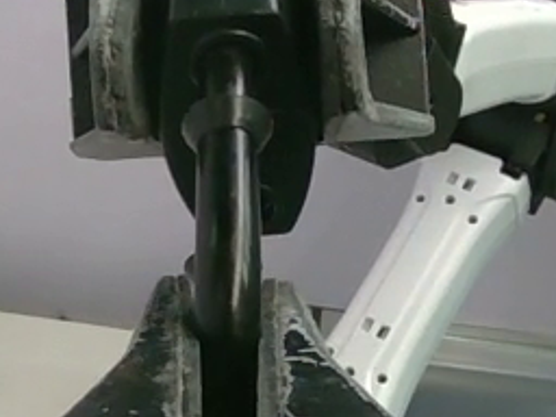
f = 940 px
Depth-wise, the point at <281, 7> or the point at <481, 103>: which comes first?
Pretty sure it's the point at <281, 7>.

please estimate depth for the point at <44, 250>
That's 84.8cm.

I want to know how far the point at <281, 7> is from the point at <363, 105>.
Around 2.0cm, point to point.

Given 46cm, is the point at <124, 320> nearer the camera than that?
no

